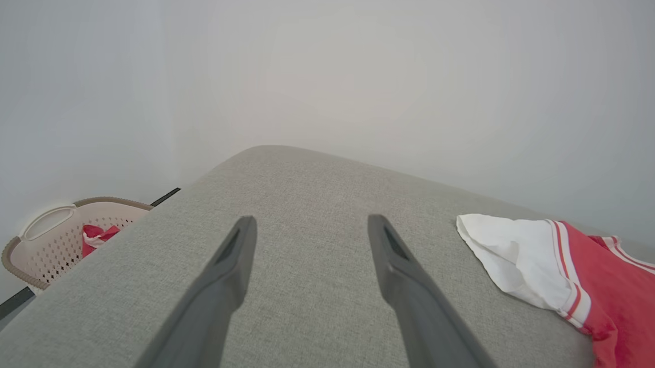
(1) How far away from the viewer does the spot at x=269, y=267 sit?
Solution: 26.0 centimeters.
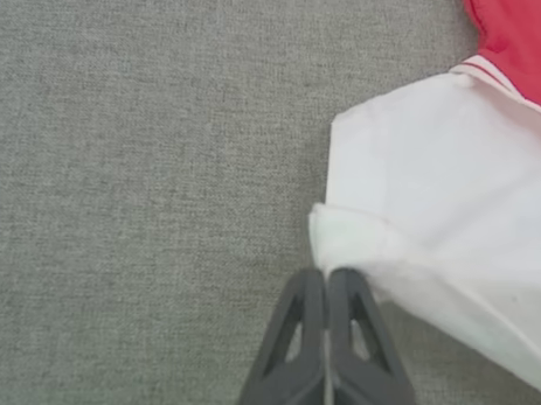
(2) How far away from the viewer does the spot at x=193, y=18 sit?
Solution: 21.4 centimeters.
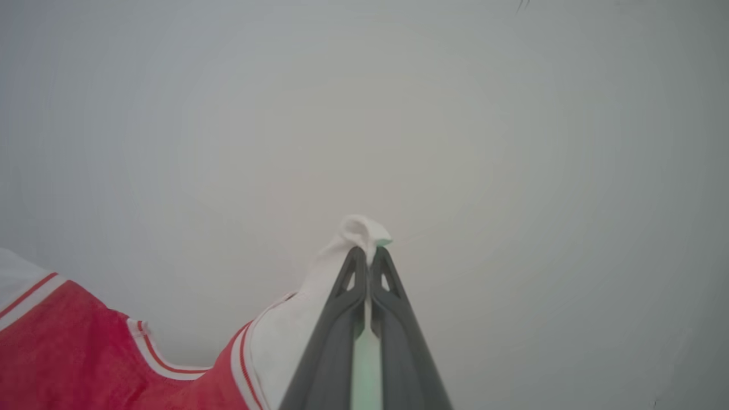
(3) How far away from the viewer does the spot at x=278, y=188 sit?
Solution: 31.5 centimeters.
